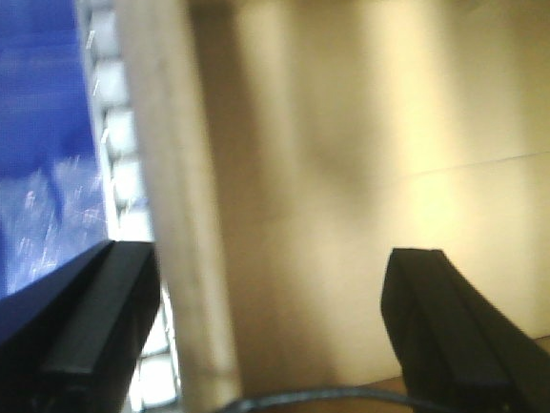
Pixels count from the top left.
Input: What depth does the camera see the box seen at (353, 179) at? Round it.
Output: 32 centimeters
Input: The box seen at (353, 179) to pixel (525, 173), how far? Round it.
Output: 13 centimeters
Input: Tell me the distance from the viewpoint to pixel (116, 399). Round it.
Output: 9 centimeters
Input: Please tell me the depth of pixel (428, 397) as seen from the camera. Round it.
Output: 9 centimeters
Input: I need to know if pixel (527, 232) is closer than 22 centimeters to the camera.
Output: No
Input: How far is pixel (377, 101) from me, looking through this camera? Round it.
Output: 32 centimeters
